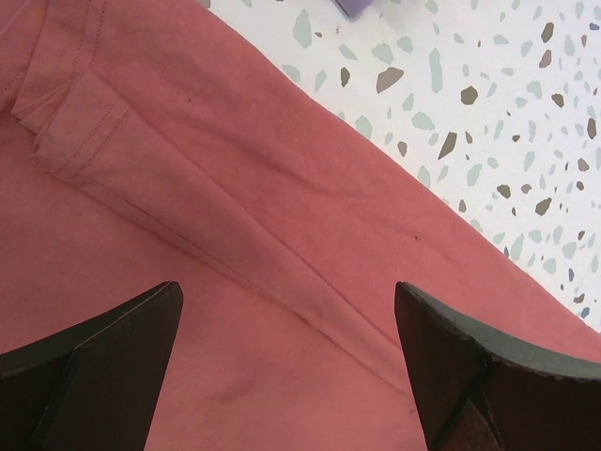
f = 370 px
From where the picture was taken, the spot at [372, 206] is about 26.3cm away.
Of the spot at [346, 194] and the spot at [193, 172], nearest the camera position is the spot at [193, 172].
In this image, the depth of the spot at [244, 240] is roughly 22.4cm.
